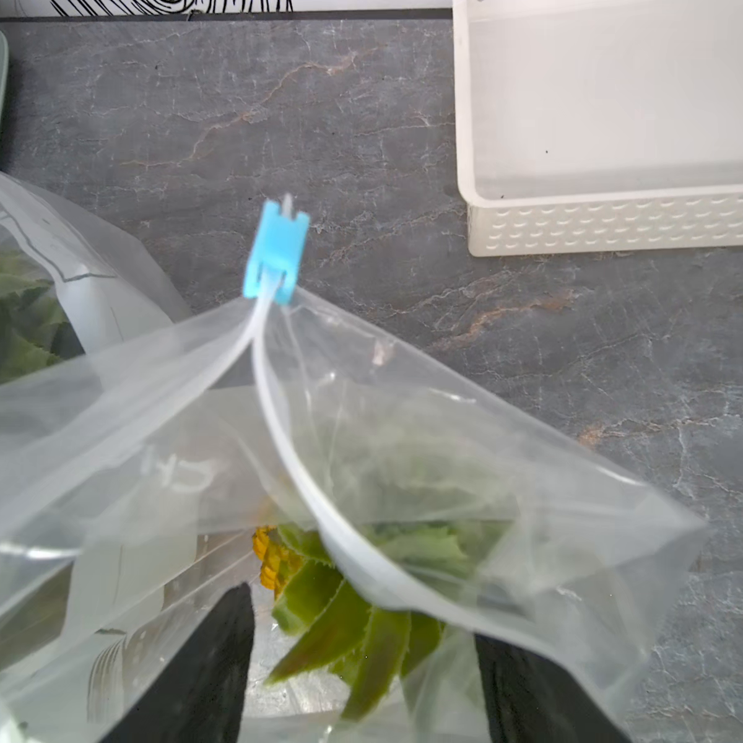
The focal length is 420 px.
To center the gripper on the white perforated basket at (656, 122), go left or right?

I'm going with right.

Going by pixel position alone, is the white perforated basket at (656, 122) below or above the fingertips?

The white perforated basket at (656, 122) appears above the fingertips in the frame.

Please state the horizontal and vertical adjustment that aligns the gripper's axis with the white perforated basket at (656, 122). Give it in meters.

Move the gripper 0.240 meters to the right and 0.106 meters up.

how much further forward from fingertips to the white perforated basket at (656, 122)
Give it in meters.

I'd say 0.336 meters.

